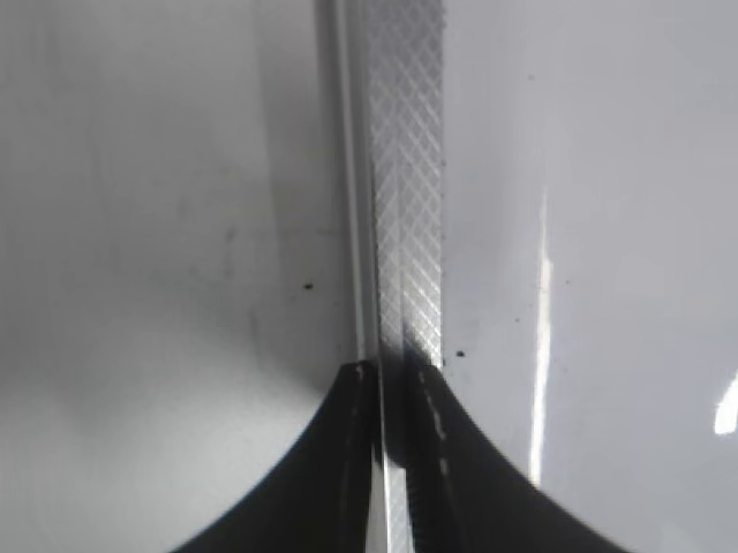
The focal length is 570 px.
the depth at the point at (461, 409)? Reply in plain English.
Roughly 3.9 inches from the viewpoint.
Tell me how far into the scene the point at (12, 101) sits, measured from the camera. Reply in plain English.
It's about 3.6 inches away.
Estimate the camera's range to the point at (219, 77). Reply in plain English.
Roughly 4.0 inches from the viewpoint.
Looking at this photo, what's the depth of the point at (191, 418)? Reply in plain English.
Maybe 4.8 inches.
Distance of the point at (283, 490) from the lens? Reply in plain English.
Close to 2.9 inches.
